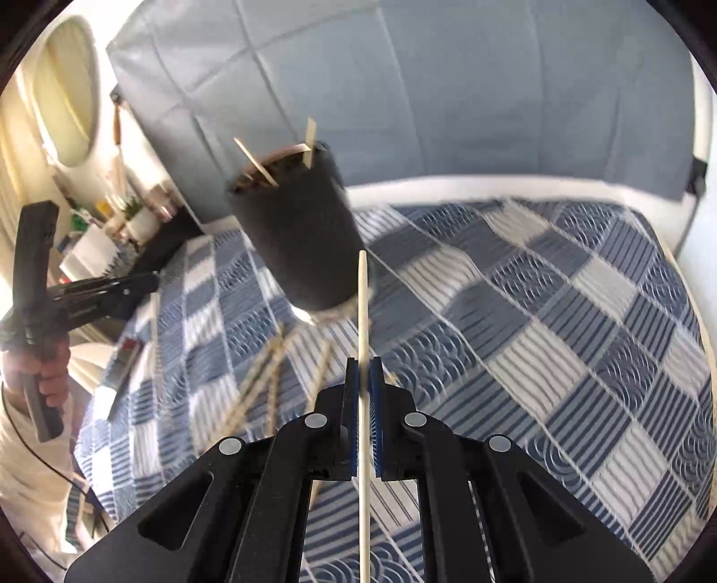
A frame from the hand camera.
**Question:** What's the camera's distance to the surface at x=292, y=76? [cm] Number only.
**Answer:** 32.0

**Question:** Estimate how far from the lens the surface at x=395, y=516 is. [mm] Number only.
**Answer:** 159

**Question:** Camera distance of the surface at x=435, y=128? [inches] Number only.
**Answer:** 13.9

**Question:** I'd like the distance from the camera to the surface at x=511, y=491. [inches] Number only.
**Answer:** 1.8

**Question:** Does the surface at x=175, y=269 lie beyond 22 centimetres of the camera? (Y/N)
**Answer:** Y

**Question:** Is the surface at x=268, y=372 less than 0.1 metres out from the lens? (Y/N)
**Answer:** N

